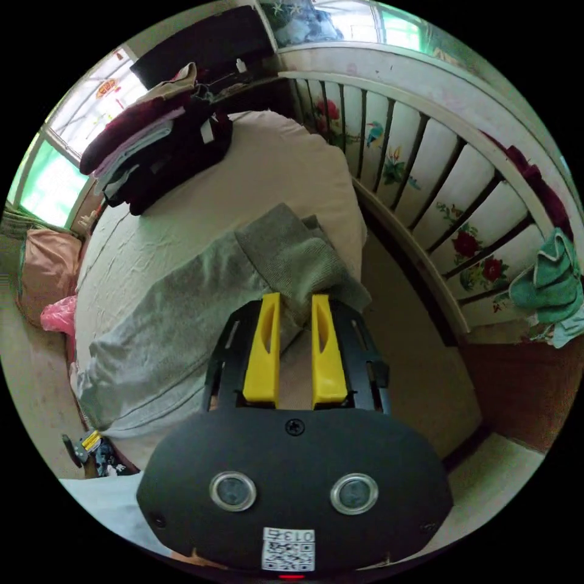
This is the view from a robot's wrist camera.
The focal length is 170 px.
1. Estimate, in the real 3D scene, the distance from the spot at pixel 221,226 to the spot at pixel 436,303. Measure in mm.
1090 mm.
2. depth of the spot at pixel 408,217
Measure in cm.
63.7 cm.
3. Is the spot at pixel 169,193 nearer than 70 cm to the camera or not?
Yes.
